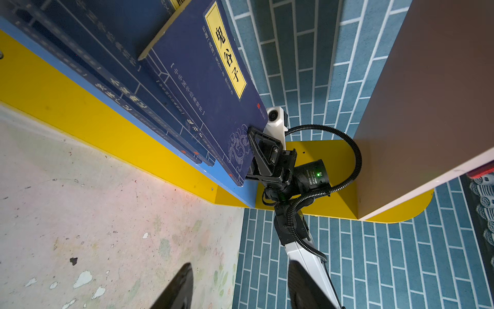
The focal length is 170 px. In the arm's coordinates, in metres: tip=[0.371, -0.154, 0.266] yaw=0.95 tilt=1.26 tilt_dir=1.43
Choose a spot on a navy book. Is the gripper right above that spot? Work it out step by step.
Navy book: at (191, 56)
Spot straight below the gripper: (15, 218)
Error right in the picture ≈ 0.032 m
Error up in the picture ≈ 0.134 m
Picture right, in the arm's axes = (cos(yaw), sin(yaw)) = (cos(0.95), sin(0.95)) = (0.582, 0.813)
Picture up, in the arm's axes = (-sin(yaw), cos(yaw)) = (-0.813, 0.582)
Move = error right * picture right + error up * picture up = 0.032 * (0.582, 0.813) + 0.134 * (-0.813, 0.582) = (-0.090, 0.104) m
New position = tip + move = (0.371, -0.154) + (-0.090, 0.104) = (0.281, -0.050) m
Length of the move = sqrt((-0.090)^2 + 0.104^2) = 0.138 m
Lined up (within 0.02 m)? 0.138 >= 0.02, so no
